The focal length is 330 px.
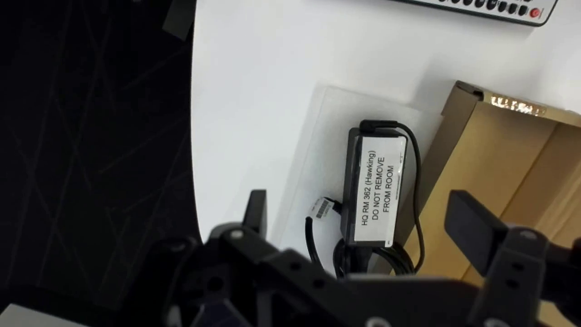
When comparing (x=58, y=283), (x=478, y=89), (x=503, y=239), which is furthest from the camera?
(x=58, y=283)

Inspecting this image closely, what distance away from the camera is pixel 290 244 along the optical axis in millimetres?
380

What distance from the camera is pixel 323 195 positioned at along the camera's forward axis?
356 millimetres

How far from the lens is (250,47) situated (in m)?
0.292

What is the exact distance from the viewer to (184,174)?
3.775ft

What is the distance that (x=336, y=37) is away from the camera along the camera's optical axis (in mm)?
294

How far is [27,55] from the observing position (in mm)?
969

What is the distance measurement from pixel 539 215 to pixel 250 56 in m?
0.322

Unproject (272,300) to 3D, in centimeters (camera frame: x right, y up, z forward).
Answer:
(-0.6, -3.9, 9.5)

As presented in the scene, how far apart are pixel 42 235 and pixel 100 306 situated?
1.260ft

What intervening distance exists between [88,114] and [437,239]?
1071mm

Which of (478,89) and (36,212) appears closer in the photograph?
(478,89)

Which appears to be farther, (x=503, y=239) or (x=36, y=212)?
(x=36, y=212)

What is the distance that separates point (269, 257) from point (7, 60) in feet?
4.108

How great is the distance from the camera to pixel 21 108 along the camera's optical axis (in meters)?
1.027

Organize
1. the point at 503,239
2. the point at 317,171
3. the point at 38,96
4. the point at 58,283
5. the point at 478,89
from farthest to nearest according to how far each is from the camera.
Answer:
the point at 58,283 > the point at 38,96 > the point at 317,171 > the point at 478,89 > the point at 503,239

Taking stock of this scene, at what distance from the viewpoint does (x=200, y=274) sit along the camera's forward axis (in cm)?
10.9

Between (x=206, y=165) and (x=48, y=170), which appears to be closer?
(x=206, y=165)

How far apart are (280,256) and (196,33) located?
0.247 m

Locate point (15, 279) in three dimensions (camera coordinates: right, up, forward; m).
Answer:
(-1.081, -0.447, 1.297)

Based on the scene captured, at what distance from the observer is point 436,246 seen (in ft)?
1.271

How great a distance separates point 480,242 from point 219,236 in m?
0.101

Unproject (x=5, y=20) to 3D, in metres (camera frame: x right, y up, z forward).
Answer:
(-0.809, 0.406, 0.937)
